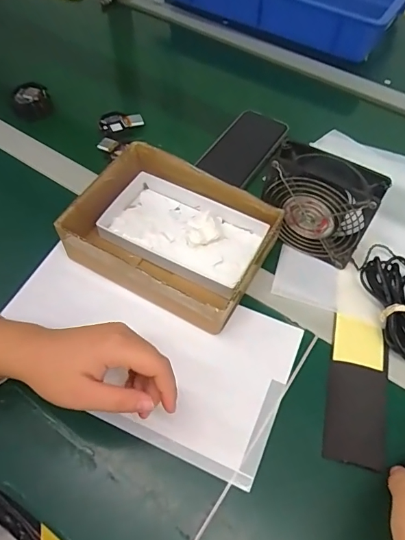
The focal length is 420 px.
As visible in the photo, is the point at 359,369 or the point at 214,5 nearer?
the point at 359,369

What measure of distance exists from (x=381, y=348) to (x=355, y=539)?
177 mm

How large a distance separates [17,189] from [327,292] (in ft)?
1.398

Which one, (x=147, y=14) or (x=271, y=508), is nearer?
(x=271, y=508)

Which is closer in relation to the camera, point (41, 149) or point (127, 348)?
point (127, 348)

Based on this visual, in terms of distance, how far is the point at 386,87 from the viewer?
2.212 feet

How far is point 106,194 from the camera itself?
48.2 cm

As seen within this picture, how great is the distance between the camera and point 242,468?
1.202 feet

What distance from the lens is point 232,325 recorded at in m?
0.442

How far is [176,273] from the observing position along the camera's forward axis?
46.0 cm

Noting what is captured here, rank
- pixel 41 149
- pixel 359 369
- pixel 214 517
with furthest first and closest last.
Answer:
pixel 41 149 → pixel 359 369 → pixel 214 517

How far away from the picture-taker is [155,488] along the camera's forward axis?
36.1 cm

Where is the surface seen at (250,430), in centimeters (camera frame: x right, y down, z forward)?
(4.4, 14.9, 38.5)

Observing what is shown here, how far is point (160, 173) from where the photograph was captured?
50.8 centimetres

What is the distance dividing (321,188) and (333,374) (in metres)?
0.188

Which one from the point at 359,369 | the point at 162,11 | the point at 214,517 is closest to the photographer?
the point at 214,517

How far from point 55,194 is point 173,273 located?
0.209 m

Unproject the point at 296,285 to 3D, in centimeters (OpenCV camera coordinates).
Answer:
(10.7, 1.8, 47.3)

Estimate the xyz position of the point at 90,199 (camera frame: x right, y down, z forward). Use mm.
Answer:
(-125, -79, 464)

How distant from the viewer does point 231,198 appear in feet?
1.587

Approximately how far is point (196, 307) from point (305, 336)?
123 millimetres

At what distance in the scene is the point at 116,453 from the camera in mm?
373

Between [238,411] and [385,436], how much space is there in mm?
135
